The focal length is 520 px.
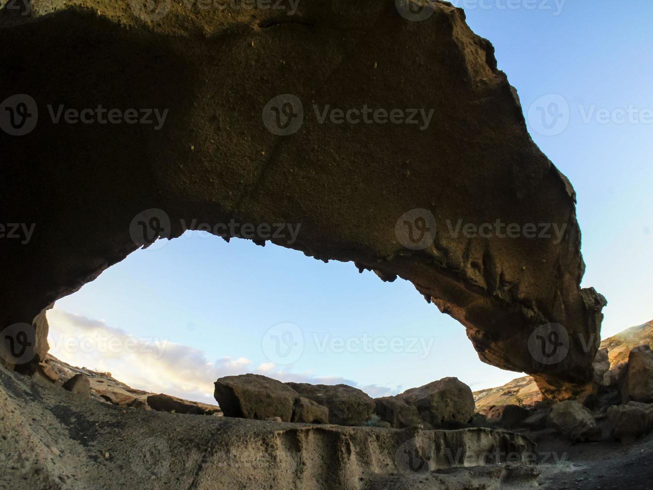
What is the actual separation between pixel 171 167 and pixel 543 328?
6.11m

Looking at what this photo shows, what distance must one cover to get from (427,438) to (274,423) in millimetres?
1743

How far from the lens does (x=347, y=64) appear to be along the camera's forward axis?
4.75m

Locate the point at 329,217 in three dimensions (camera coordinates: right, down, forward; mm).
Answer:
(39, -305, 5775)

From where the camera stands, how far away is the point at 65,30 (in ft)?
11.6

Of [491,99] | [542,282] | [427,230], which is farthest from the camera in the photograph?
[542,282]

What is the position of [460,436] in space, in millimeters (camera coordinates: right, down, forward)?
(1451, 2070, 5615)

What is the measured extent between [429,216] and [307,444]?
3177 millimetres

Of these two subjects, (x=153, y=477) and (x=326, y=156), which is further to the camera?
(x=326, y=156)

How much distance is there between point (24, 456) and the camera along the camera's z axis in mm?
2658

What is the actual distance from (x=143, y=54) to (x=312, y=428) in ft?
10.8

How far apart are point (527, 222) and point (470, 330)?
250 cm

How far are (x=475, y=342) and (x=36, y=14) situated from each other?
767cm

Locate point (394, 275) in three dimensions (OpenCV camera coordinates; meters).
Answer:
(0.92, 0.41, 6.99)

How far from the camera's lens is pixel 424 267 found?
6.83 metres

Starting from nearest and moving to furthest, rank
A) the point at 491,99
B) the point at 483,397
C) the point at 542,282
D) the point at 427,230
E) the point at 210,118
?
the point at 210,118 → the point at 491,99 → the point at 427,230 → the point at 542,282 → the point at 483,397

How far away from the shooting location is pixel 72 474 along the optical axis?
3.07 metres

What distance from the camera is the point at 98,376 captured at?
956cm

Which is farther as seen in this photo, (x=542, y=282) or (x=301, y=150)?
(x=542, y=282)

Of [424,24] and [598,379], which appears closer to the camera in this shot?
[424,24]

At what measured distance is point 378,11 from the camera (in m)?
4.36

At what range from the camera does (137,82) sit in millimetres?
4182

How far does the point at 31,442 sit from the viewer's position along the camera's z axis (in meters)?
2.76
